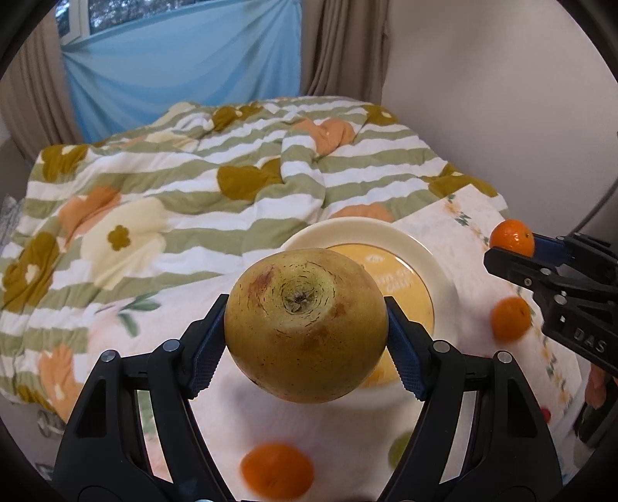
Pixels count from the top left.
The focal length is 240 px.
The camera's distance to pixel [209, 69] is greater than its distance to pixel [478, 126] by 287 millimetres.
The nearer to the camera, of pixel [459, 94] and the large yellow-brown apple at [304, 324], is the large yellow-brown apple at [304, 324].
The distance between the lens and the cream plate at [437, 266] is 236 millimetres.
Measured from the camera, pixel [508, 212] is 499 millimetres away.
